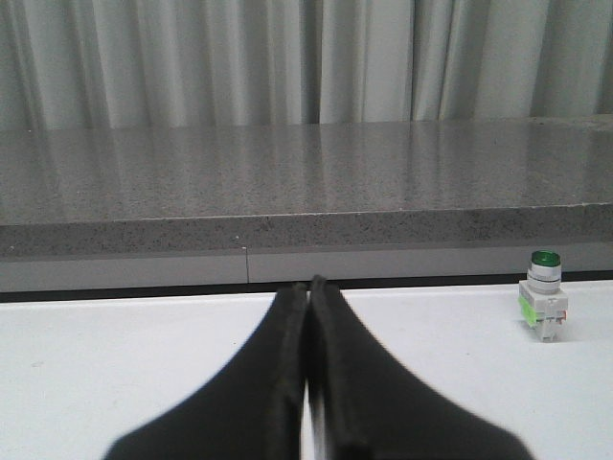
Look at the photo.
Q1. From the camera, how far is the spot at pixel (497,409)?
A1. 36.3 cm.

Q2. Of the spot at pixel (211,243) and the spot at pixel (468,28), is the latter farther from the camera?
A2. Yes.

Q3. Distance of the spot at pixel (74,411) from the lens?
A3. 37.3 cm.

